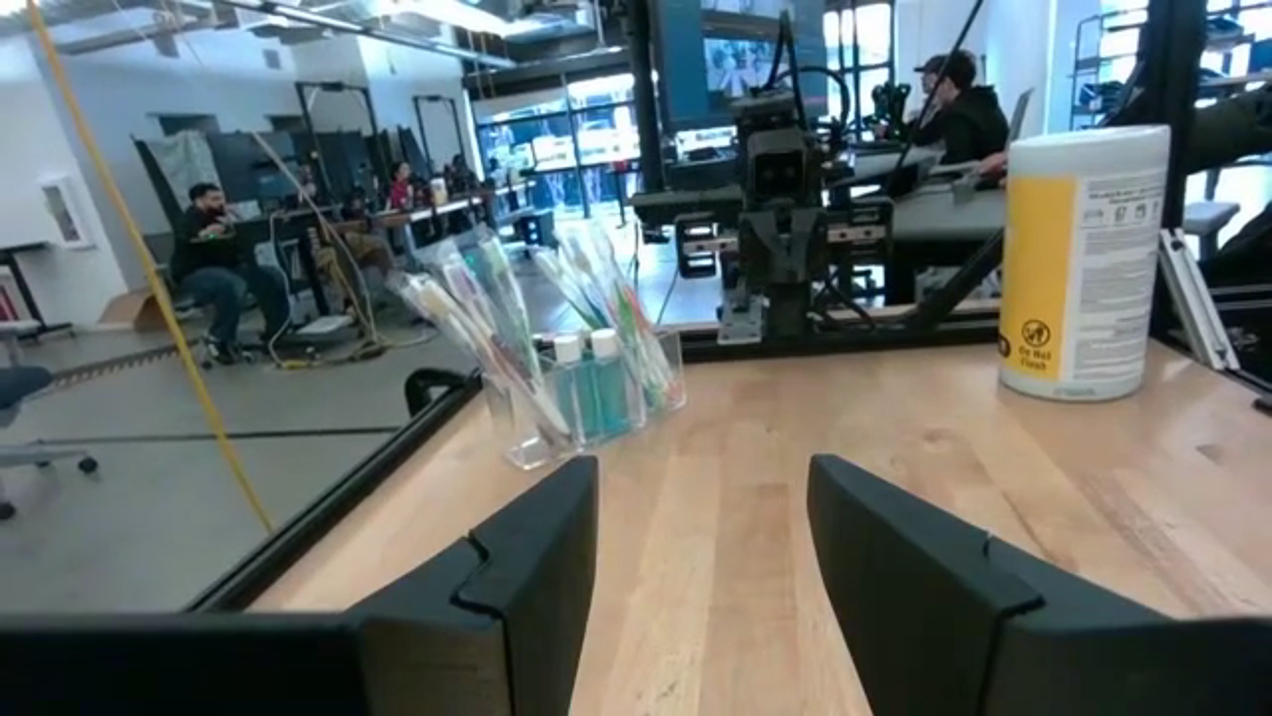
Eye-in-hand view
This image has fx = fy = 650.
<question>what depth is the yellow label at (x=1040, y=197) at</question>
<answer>50.4cm</answer>
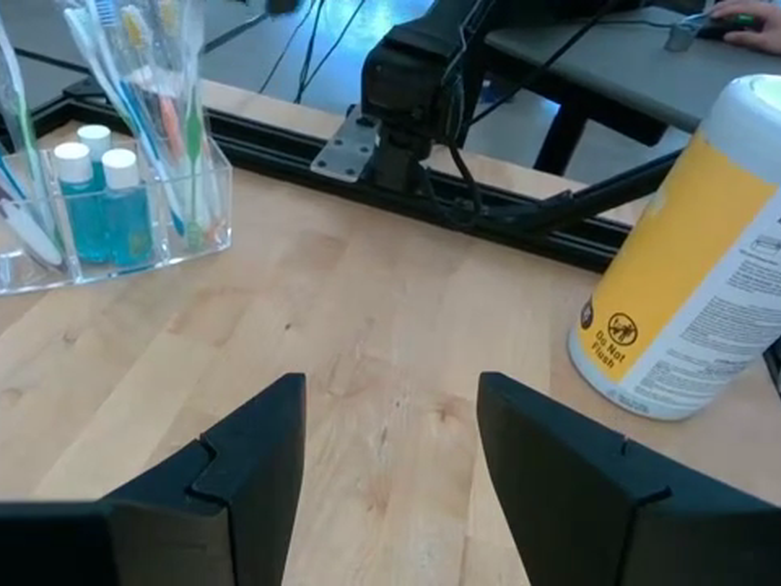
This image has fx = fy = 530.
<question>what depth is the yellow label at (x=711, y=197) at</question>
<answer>29.1cm</answer>
